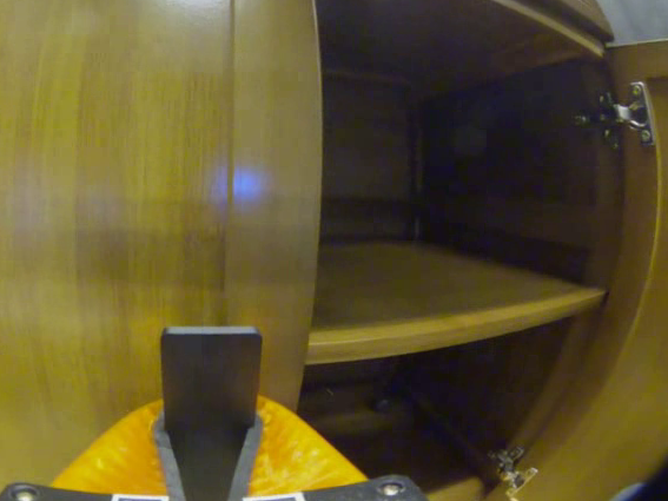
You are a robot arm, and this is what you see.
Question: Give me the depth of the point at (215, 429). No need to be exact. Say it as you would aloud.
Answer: One hundred eleven millimetres.

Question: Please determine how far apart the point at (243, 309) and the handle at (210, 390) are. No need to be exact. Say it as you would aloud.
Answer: Thirty-nine millimetres.

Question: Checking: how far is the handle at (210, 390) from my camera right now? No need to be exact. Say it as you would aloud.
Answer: One hundred eight millimetres.

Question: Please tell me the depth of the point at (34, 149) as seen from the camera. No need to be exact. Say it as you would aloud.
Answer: Ninety-nine millimetres.

